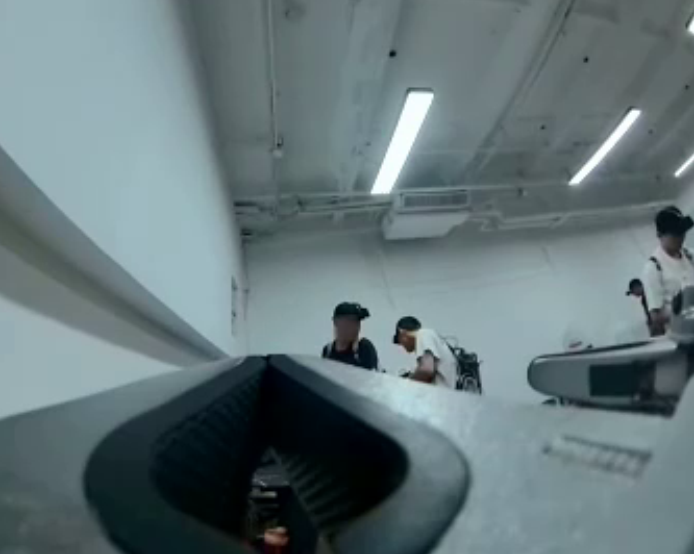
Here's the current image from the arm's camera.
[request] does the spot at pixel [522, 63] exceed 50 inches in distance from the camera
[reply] yes
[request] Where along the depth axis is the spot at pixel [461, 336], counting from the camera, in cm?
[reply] 387.3
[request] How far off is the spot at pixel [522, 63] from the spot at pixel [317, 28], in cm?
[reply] 199.9
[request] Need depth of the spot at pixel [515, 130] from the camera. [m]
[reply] 3.414
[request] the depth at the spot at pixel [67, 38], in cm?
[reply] 33.3
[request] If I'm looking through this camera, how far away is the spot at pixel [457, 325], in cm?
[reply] 390.5
